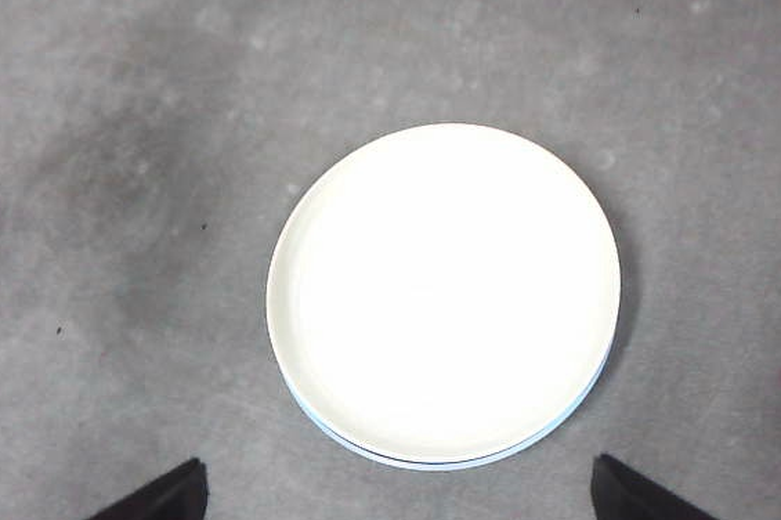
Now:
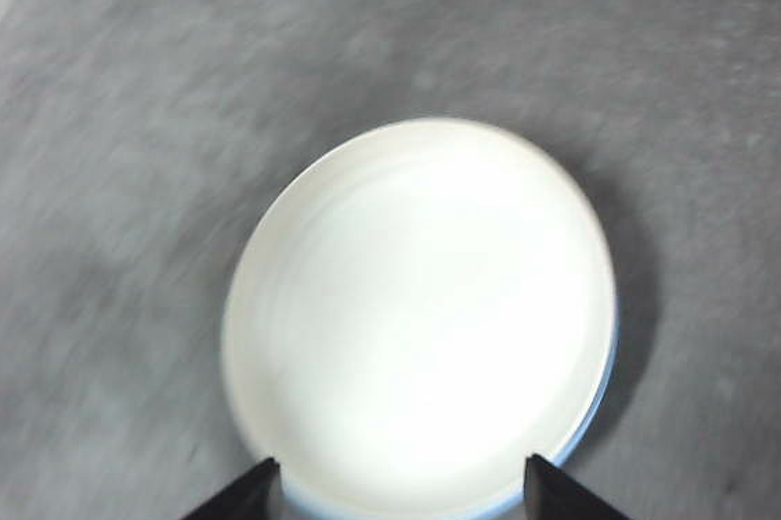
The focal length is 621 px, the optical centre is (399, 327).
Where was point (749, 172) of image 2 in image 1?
[475, 105]
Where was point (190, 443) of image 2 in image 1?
[57, 320]
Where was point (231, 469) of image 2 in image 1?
[96, 334]
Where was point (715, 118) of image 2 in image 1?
[455, 72]
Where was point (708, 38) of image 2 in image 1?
[452, 22]
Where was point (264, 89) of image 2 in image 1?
[122, 47]
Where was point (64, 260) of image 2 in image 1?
out of view
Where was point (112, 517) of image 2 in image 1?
out of view
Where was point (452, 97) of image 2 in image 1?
[279, 56]
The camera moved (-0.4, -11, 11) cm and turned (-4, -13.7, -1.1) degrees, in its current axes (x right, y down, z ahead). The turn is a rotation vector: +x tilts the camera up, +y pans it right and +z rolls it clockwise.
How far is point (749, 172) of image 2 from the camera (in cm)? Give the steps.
Match in image 1: (475, 105)
Lens distortion: small
With the camera's turn undone = (475, 105) rotated by (4, 13.7, 1.1) degrees = (643, 42)
Parallax in y = 42 − 172 = -130 px
Pixels from centre = 42 − 327 = -285 px
Depth = (focal length × move down − pixels from centre × move ahead) / parallax = (621 × (-11) − (-285) × 11) / (-130) = (-6831 − (-3135)) / (-130) = -3696 / (-130) = 28.4 cm
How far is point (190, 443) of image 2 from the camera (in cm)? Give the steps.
Match in image 1: (57, 320)
Lens distortion: small
With the camera's turn undone = (57, 320) rotated by (4, 13.7, 1.1) degrees = (231, 274)
Parallax in y = 274 − 443 = -169 px
Pixels from centre = 274 − 327 = -53 px
Depth = (focal length × move down − pixels from centre × move ahead) / parallax = (621 × (-11) − (-53) × 11) / (-169) = (-6831 − (-583)) / (-169) = -6248 / (-169) = 37.0 cm
